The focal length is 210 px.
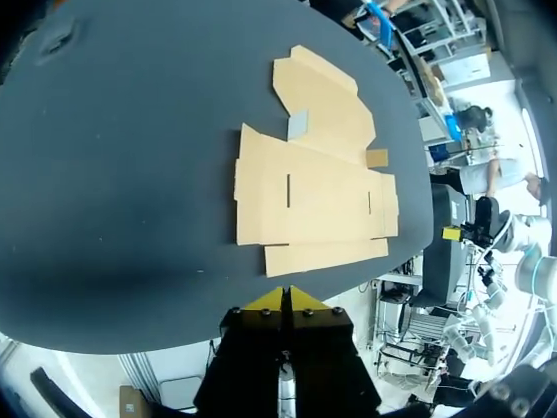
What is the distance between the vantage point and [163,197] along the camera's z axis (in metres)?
0.192

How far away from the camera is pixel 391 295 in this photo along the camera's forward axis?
4.992 feet

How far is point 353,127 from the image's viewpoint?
38.0 cm

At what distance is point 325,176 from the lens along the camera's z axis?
12.60 inches

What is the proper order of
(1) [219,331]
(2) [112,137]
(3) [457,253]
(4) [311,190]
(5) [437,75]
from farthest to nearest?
(5) [437,75] → (3) [457,253] → (4) [311,190] → (1) [219,331] → (2) [112,137]

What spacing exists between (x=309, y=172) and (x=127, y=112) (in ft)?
0.836

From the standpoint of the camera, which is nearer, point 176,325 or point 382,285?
point 176,325

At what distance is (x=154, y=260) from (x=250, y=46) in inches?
13.04

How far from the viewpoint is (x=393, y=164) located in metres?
0.468

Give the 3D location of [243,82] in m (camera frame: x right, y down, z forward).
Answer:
(-0.050, -0.176, 0.253)

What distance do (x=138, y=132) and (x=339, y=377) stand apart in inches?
9.93

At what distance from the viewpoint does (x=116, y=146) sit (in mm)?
164

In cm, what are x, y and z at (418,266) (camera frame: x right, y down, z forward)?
(166.6, 67.9, 204.8)

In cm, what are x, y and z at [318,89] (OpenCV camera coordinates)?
(7.1, -21.9, 33.6)

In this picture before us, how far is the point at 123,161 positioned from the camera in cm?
16.8

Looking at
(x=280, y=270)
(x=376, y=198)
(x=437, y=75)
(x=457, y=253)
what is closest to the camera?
(x=280, y=270)

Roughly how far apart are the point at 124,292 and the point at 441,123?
6.752 feet

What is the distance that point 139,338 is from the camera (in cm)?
15.5

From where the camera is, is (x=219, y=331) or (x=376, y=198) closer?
(x=219, y=331)

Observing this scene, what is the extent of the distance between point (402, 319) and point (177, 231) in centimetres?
183.2

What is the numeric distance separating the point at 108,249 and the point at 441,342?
2.141 metres

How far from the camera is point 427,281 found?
998mm

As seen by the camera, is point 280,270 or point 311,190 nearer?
point 280,270
